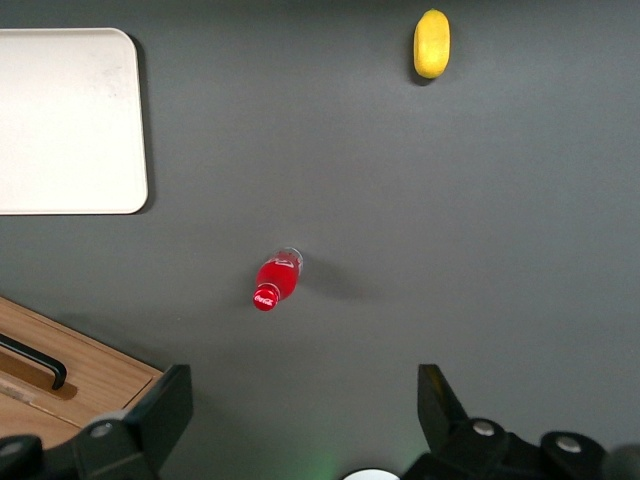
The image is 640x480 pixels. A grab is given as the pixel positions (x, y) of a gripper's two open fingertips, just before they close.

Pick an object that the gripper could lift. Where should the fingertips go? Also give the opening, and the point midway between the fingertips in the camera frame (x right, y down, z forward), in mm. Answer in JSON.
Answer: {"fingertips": [[243, 290], [297, 286]], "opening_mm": 67, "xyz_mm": [-66, 58, 470]}

